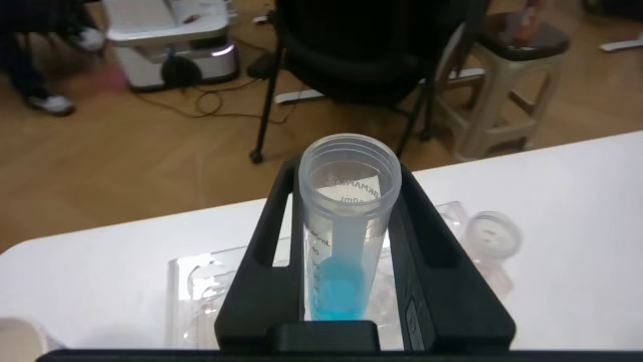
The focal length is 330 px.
From the camera, the surface at (471, 42) is more distant than the surface at (92, 285) by 60.1 cm.
The z-distance from the camera to the surface at (127, 307) is 28.1 cm.
Along the camera's viewing axis, the surface at (503, 346) is 7.7 cm out.
